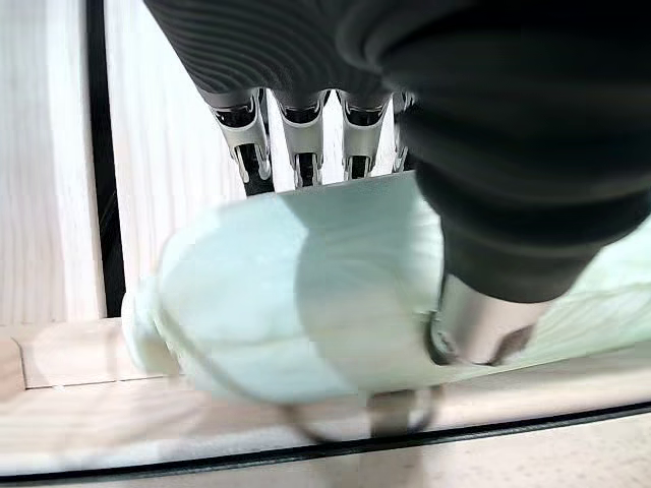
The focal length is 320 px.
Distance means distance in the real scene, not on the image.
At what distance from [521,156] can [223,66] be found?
6.7 cm

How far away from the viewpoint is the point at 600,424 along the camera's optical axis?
8.4 centimetres

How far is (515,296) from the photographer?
0.209ft

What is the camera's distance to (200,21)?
62mm

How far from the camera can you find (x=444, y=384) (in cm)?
10.3

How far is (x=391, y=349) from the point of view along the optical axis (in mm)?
88

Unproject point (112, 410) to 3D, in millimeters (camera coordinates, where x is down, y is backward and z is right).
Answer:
(49, -106, -73)

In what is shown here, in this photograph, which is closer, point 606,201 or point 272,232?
point 606,201

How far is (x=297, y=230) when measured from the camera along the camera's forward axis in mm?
102

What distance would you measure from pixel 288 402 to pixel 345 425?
18 millimetres

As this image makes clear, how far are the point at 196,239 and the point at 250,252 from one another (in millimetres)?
23

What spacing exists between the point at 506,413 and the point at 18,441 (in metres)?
0.14

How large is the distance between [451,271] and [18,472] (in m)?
0.13

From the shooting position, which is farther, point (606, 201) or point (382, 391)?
point (382, 391)

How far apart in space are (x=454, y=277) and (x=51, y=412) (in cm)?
13.8

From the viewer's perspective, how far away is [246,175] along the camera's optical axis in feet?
0.51

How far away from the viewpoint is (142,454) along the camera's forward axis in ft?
0.29

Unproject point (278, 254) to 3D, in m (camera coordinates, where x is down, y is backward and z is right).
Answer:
(-0.002, -0.099, -0.017)

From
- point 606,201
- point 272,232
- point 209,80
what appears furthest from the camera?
point 272,232

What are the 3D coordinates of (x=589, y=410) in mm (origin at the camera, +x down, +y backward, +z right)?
(44, -95, 77)

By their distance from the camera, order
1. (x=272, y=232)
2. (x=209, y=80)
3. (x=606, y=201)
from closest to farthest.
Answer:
(x=606, y=201), (x=209, y=80), (x=272, y=232)

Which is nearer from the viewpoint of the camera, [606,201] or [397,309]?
[606,201]

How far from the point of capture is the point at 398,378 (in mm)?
95
